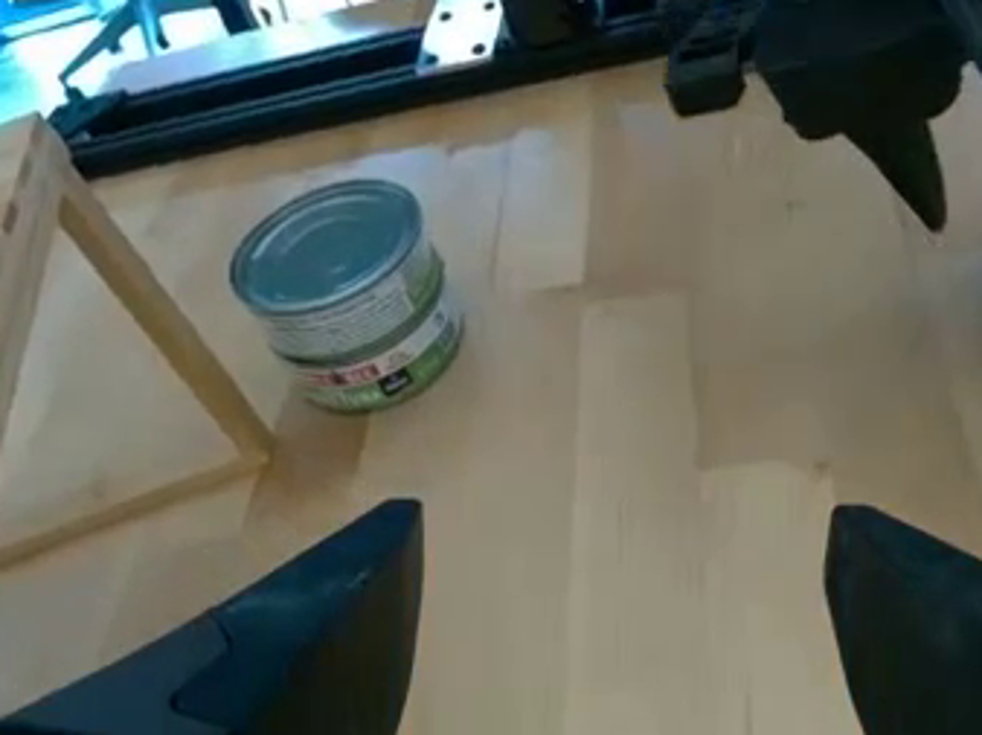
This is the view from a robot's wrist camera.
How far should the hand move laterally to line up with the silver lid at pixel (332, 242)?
About 96mm left, I think.

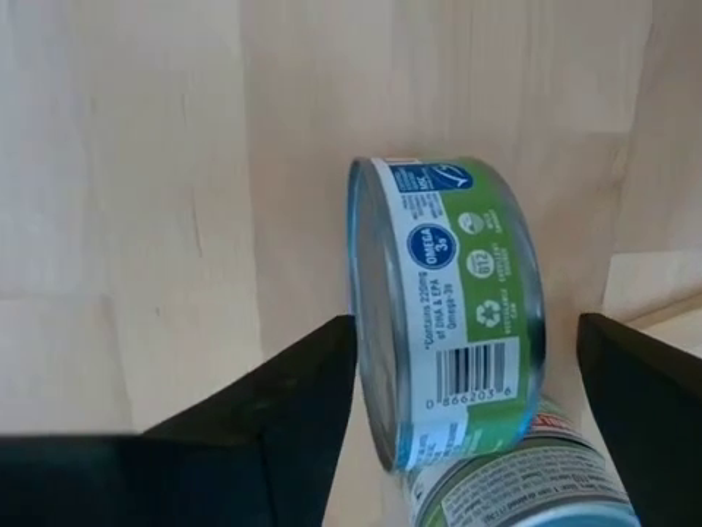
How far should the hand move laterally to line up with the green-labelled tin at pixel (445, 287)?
About 5mm left, I think.

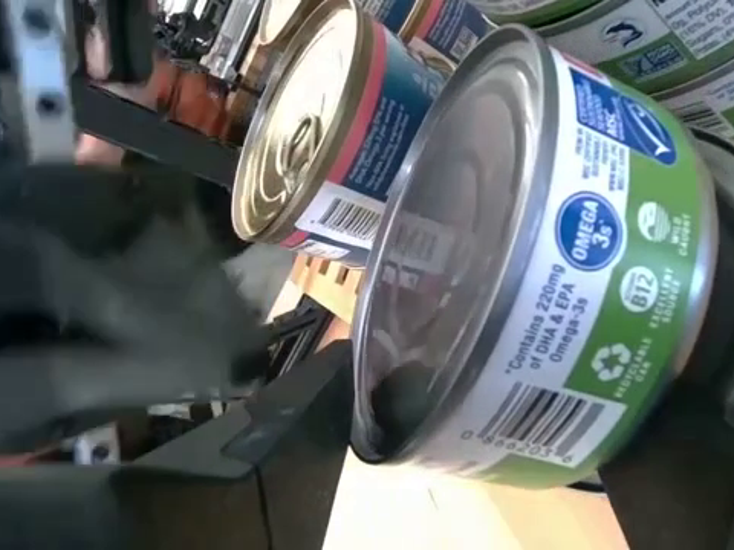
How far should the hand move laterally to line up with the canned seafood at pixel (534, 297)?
About 4mm right, I think.

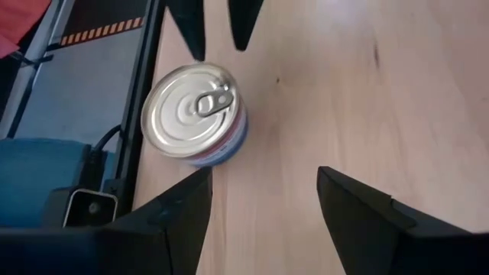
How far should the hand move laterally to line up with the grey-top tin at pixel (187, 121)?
About 54mm left, I think.

